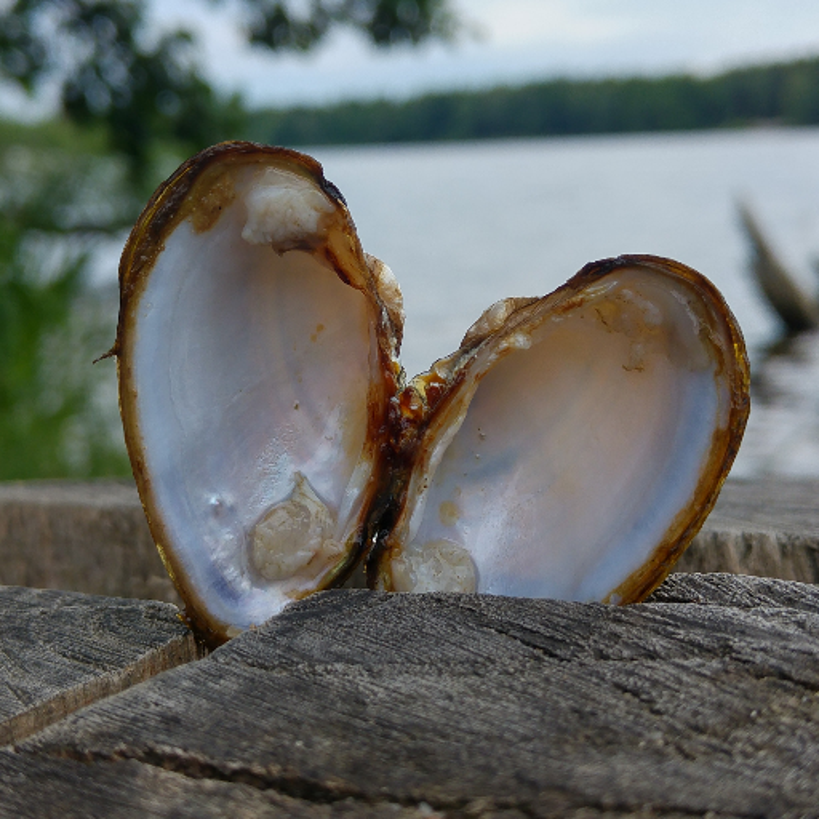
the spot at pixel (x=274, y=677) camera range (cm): 14.2
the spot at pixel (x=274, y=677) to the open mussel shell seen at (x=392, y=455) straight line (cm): 4.3
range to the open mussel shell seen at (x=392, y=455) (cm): 17.8
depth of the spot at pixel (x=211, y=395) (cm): 18.0
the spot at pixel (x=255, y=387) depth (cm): 18.4
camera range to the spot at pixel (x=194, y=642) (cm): 16.4
